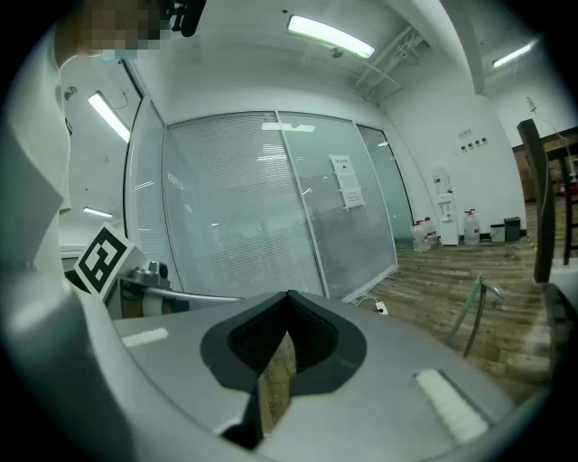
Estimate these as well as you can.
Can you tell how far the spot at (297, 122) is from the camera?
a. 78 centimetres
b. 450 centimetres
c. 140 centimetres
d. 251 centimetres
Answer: c
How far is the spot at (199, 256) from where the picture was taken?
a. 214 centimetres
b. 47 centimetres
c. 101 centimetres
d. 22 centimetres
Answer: c
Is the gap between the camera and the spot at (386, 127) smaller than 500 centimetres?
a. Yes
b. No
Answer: a
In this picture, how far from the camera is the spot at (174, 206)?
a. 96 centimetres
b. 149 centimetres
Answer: a
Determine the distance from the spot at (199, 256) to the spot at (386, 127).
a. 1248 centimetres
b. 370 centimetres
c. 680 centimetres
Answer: b
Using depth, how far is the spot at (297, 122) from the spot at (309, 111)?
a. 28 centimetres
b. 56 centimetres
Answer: a
